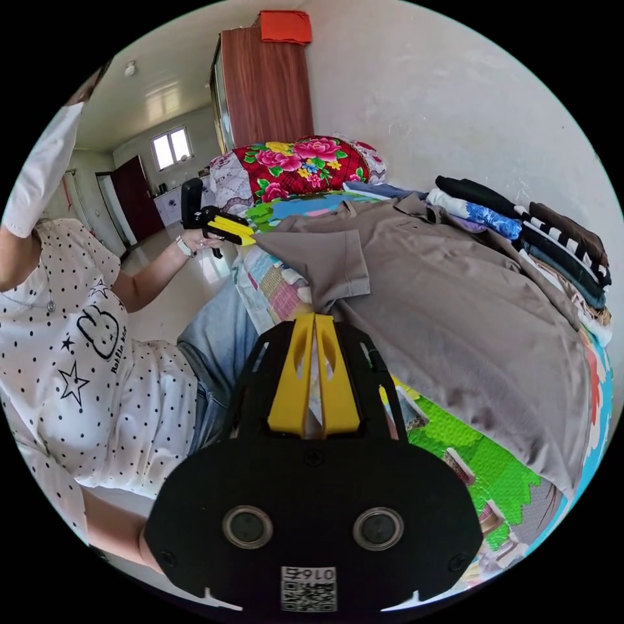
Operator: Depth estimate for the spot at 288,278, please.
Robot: 36.3 centimeters
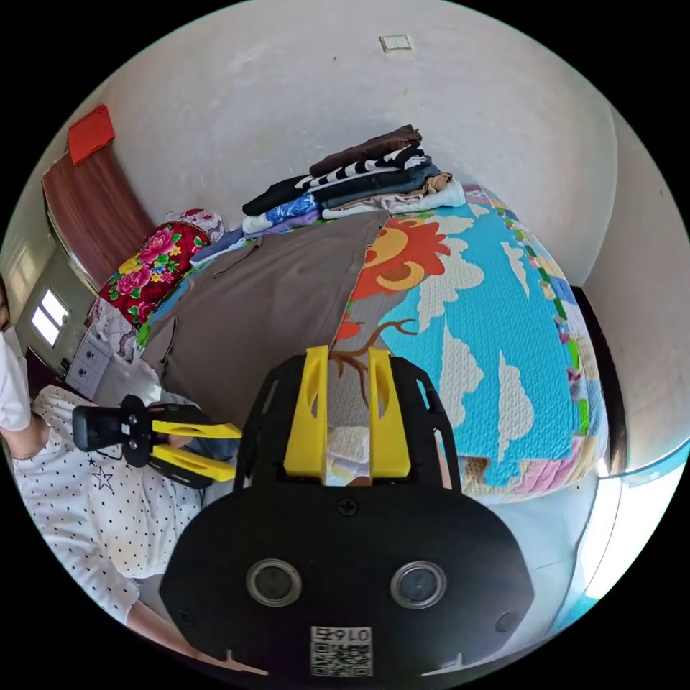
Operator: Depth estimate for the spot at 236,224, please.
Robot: 127.0 centimeters
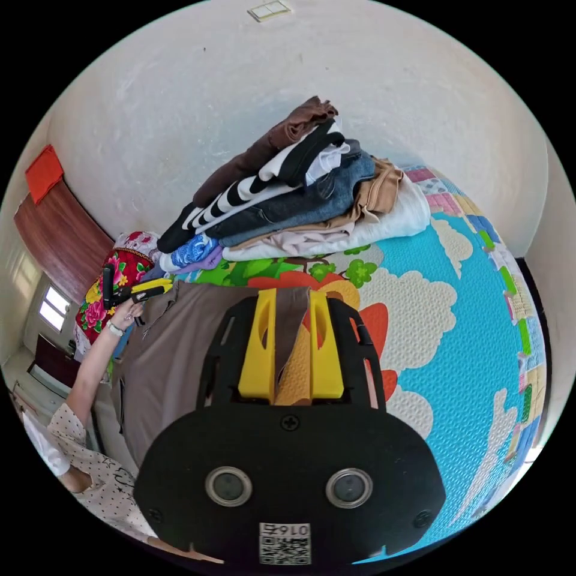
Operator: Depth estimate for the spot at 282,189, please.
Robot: 24.4 centimeters
